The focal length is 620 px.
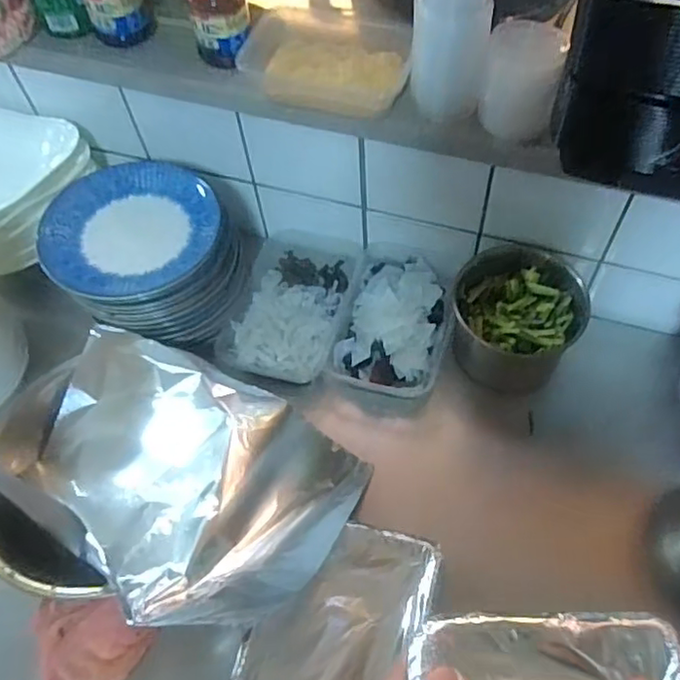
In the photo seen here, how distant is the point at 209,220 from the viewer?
0.74 meters

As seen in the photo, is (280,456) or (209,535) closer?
(209,535)

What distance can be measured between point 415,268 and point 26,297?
1.694ft

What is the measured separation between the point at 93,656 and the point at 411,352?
458 millimetres

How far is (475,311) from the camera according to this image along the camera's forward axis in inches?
29.90

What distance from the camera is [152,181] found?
783 millimetres

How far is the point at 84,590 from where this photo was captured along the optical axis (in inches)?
23.91

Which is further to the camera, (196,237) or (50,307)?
(50,307)

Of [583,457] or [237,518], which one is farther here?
[583,457]

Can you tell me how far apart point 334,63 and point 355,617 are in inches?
22.18

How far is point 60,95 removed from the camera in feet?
2.91

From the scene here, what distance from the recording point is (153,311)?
74.3cm

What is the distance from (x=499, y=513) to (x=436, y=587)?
13.9cm

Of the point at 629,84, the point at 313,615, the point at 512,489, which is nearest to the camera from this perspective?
the point at 629,84

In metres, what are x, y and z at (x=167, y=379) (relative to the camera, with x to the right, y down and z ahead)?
(-0.188, 0.046, 0.709)

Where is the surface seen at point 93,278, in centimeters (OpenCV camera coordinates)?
(-26.5, -6.5, 70.7)

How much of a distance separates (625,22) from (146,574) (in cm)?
64.7

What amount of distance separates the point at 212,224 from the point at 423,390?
0.31m

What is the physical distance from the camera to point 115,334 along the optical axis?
0.75 m

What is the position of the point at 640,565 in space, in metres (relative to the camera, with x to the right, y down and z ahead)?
(0.338, 0.254, 0.665)

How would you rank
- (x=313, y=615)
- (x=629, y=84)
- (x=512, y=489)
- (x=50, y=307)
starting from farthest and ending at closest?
(x=50, y=307), (x=512, y=489), (x=313, y=615), (x=629, y=84)

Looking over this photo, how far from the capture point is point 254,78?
66.0 centimetres

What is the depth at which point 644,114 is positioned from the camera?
557mm
